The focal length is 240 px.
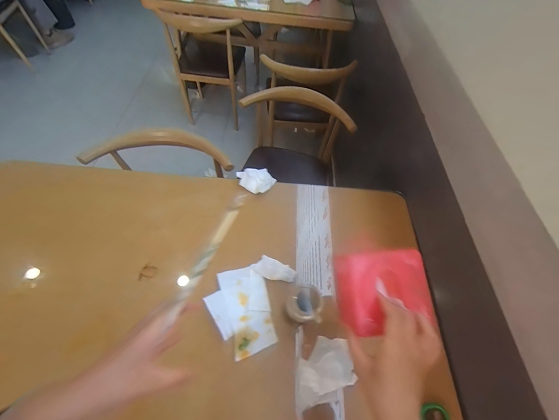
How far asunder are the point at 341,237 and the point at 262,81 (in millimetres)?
1794

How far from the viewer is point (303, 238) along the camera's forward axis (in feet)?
5.66

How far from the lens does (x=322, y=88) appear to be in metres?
1.28

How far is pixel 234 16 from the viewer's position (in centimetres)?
128.4

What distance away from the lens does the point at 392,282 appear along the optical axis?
1.100ft

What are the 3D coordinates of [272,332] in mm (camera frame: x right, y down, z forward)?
(-15, 259, 506)

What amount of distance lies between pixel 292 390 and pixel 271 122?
1203 millimetres

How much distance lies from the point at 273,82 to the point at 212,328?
41.56 inches

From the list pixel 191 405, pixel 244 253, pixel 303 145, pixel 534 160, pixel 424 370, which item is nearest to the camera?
pixel 424 370

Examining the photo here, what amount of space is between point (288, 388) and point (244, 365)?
9.5 cm

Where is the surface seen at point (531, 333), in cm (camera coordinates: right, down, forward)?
(37.6, 18.4, 35.5)

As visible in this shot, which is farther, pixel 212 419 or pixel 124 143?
pixel 124 143

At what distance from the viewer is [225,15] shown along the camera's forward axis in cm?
128.2

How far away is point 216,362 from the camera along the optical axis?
1.513 ft

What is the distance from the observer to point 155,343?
0.891ft

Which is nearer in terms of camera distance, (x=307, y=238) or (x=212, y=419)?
(x=212, y=419)

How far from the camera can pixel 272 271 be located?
1.807 ft

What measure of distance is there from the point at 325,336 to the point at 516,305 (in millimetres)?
325

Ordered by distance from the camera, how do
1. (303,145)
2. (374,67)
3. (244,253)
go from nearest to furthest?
1. (244,253)
2. (374,67)
3. (303,145)

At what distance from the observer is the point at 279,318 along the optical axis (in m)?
0.52

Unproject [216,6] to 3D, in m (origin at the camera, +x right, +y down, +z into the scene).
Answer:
(-0.324, -1.049, 1.231)

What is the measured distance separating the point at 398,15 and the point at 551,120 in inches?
22.92
